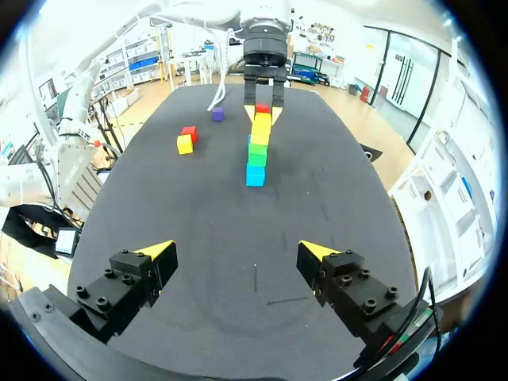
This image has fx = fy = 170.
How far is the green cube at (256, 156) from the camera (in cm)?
28.6
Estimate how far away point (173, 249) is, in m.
0.094
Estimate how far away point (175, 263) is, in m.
0.098
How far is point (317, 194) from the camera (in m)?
0.294
